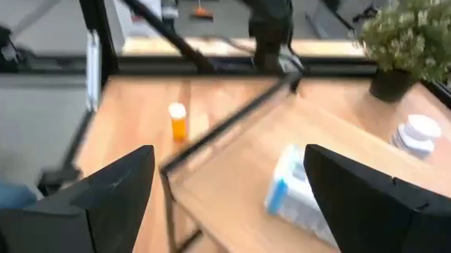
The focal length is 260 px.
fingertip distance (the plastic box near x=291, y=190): 10.1 centimetres.
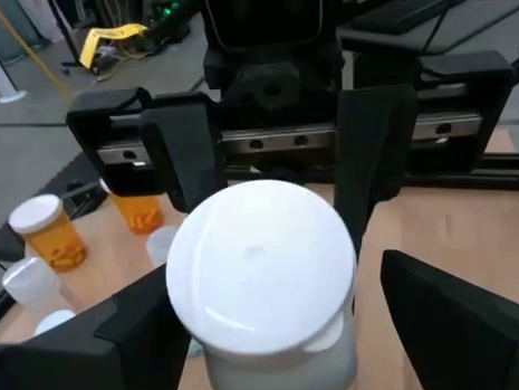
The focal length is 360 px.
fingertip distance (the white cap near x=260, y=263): 3.5 centimetres.
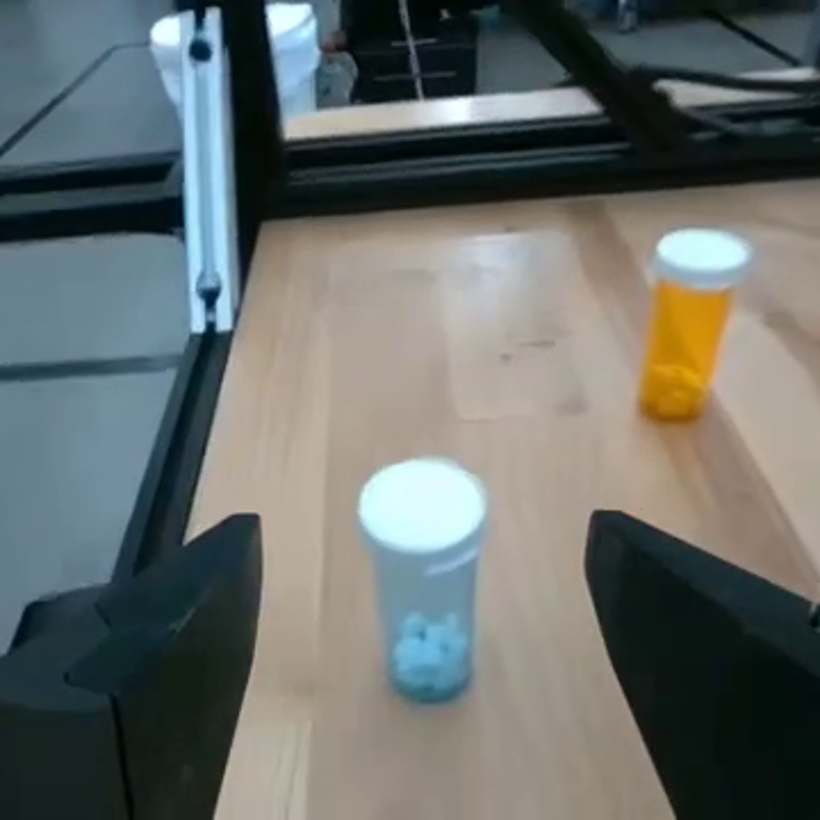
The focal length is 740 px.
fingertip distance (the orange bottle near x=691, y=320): 16.0 centimetres.
